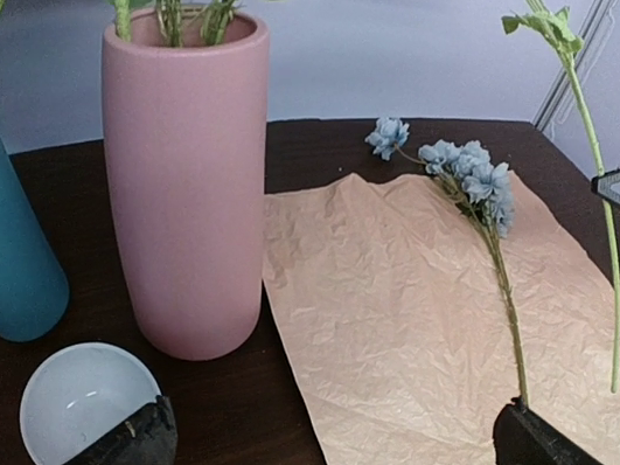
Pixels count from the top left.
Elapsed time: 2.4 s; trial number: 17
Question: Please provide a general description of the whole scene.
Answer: A dark tabletop holds a pink vase with green stems, part of a teal vessel and a small white bowl on the left. On the right, a sprig of blue flowers lies on a sheet of crinkled tan paper, and another green stem extends down the right side. Dark gripper fingers are visible along the bottom edge.

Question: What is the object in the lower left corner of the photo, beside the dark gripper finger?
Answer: It is a small white bowl.

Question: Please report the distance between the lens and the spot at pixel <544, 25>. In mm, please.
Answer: In camera coordinates, the spot at pixel <544, 25> has a depth of 290 mm.

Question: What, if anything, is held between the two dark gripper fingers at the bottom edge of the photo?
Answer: Nothing is visibly held between the two gripper fingers, which are spread apart.

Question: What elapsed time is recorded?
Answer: The recorded elapsed time is 2.4 s.

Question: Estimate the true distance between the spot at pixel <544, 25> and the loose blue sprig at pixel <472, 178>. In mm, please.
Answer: The Euclidean distance from the spot at pixel <544, 25> to the loose blue sprig at pixel <472, 178> measures 277 mm.

